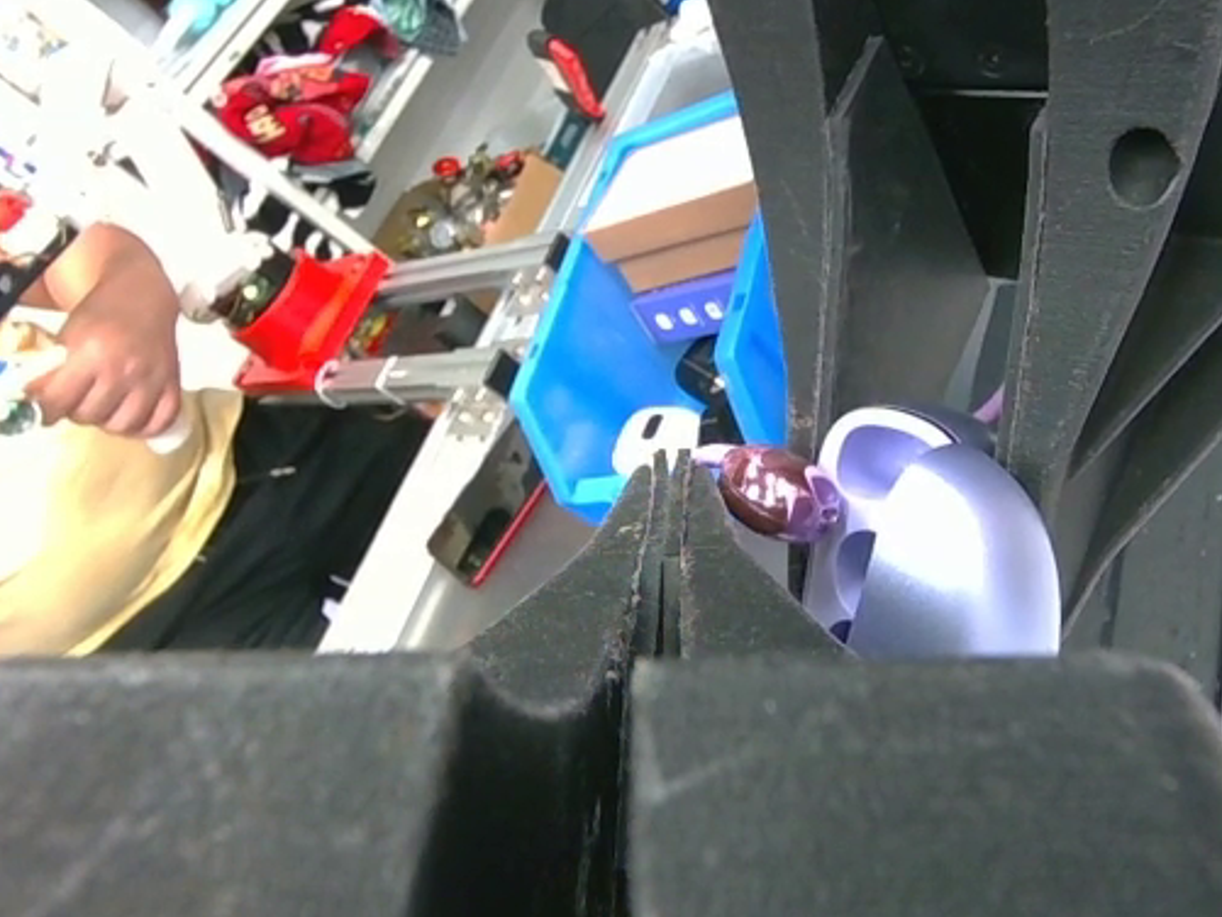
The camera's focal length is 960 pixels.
To grasp the translucent purple earbud near <776, 491>, the gripper must open about 1.3 cm.
From one end to the other, the translucent purple earbud near <776, 491> is roughly 2.4 cm.
From the camera's viewpoint, the farther of the lavender charging case near <935, 564> and the translucent purple earbud near <776, 491> is the translucent purple earbud.
